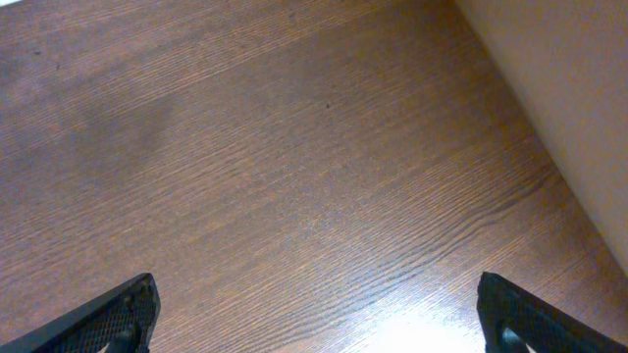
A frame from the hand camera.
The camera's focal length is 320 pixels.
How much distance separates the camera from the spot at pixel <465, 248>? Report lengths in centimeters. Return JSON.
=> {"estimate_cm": 32}
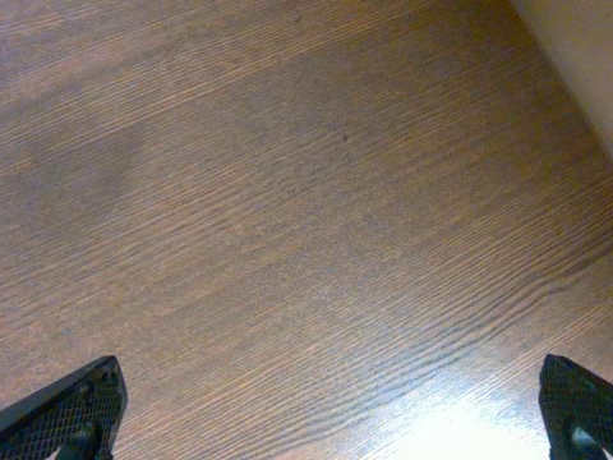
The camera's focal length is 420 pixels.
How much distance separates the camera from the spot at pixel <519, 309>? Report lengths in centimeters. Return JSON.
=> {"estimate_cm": 32}
